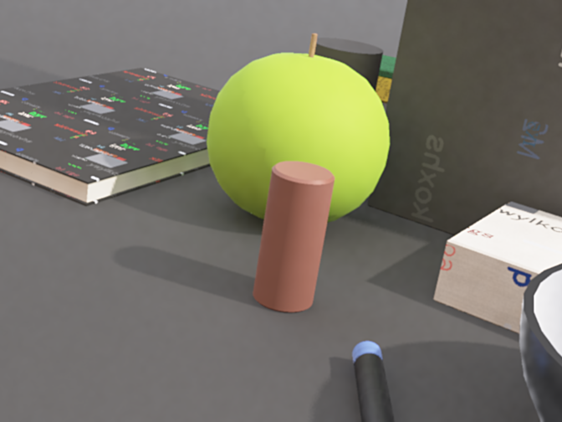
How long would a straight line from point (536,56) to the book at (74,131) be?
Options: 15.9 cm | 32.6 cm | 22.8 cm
22.8 cm
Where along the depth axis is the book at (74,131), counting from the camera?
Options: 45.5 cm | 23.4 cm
45.5 cm
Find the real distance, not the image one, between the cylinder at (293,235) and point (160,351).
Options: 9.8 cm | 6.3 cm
6.3 cm
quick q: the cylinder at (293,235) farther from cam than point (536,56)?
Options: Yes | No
No
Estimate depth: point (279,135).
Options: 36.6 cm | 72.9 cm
36.6 cm
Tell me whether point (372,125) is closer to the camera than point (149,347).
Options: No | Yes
No
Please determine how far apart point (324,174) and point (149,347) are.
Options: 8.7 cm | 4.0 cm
8.7 cm
